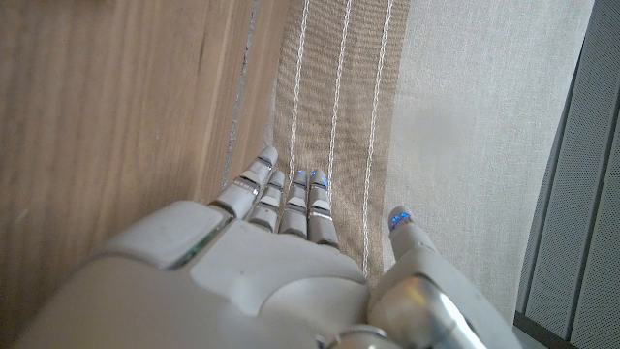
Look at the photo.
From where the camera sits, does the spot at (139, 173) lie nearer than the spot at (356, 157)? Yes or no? Yes.
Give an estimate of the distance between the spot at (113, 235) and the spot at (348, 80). Around 21.9 inches.
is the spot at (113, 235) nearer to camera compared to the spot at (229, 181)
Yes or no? Yes.
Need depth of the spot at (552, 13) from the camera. Around 22.7 inches.
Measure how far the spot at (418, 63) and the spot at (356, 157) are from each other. Around 11.1 inches.
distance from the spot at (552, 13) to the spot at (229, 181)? Around 35.6 inches.
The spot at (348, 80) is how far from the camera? Around 22.2 inches.
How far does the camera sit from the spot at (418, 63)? Around 22.5 inches.
